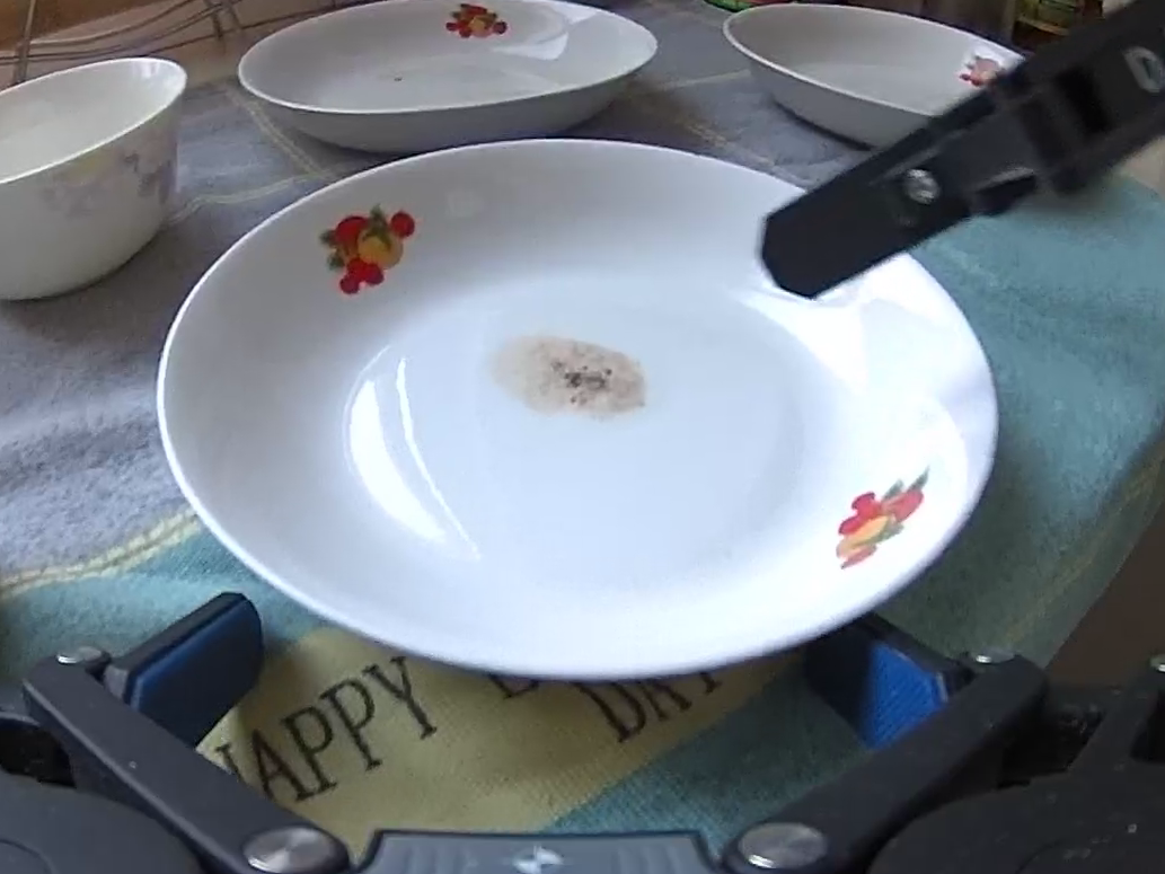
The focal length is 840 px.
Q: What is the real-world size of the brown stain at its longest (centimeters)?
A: About 3.8 cm, I think.
